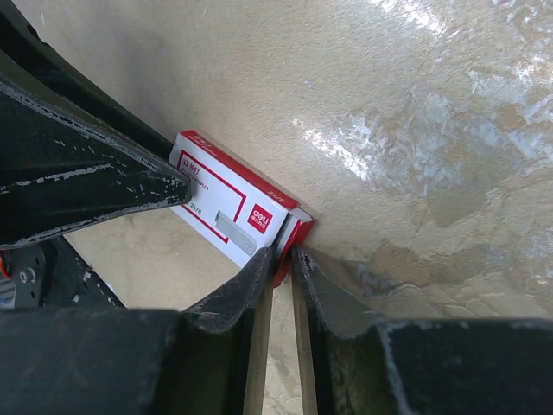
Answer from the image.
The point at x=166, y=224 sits 19.7 centimetres from the camera.
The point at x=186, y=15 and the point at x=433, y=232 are 14.5 centimetres apart.
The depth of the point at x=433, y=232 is 12.0 centimetres.
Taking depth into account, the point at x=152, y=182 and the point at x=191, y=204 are 2.8 centimetres apart.
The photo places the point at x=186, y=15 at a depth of 15.8 centimetres.
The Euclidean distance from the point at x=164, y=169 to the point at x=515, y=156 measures 12.8 centimetres.
